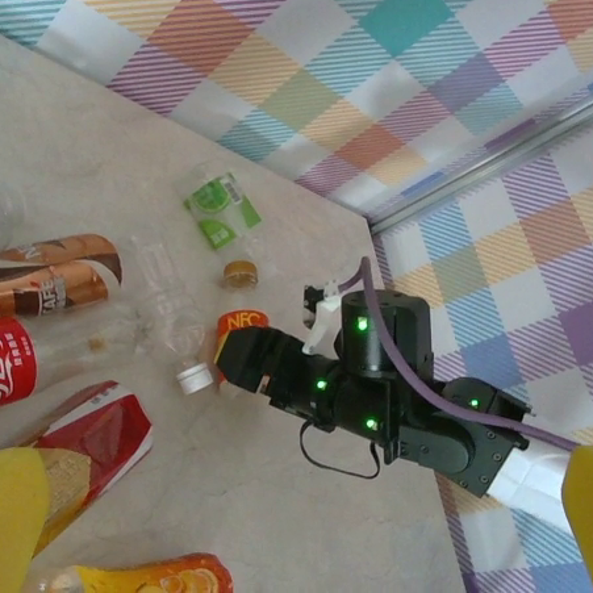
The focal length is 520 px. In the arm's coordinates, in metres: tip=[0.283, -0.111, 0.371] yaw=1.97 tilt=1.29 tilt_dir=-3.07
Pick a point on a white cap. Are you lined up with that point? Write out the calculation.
White cap: pixel (195, 379)
Spot straight below the gripper: left of the picture
Offset right in the picture ~ 0.185 m
Offset up in the picture ~ 0.205 m
Picture right, in the arm's axes = (cos(yaw), sin(yaw)) = (cos(1.97), sin(1.97)) = (-0.389, 0.921)
Picture up, in the arm's axes = (-sin(yaw), cos(yaw)) = (-0.921, -0.389)
Move = offset right * picture right + offset up * picture up = 0.185 * (-0.389, 0.921) + 0.205 * (-0.921, -0.389) = (-0.261, 0.091) m
New position = tip + move = (0.283, -0.111) + (-0.261, 0.091) = (0.022, -0.020) m
Distance to move = sqrt((-0.261)**2 + 0.091**2) = 0.276 m
Lined up (within 0.02 m)? 0.276 >= 0.02, so no
